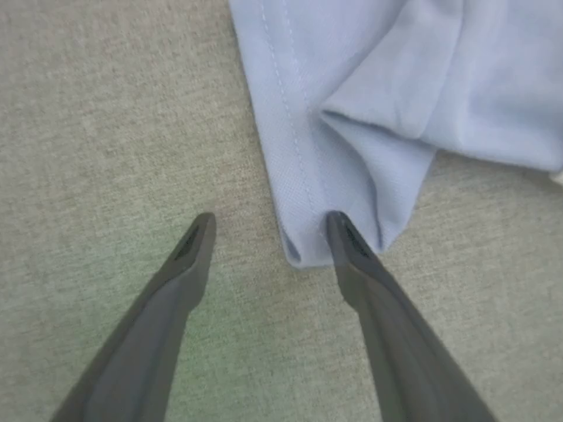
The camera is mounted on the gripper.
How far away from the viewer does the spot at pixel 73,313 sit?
9.8 centimetres
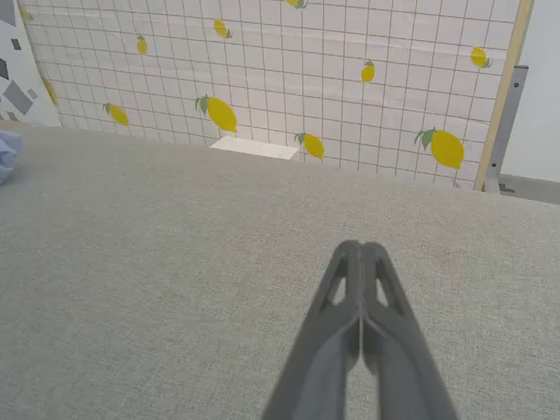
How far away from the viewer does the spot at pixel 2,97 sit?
141.3 centimetres
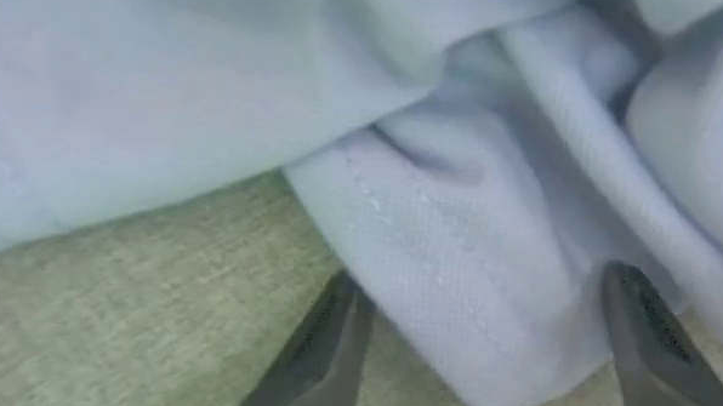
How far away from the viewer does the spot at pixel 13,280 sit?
9.2 centimetres
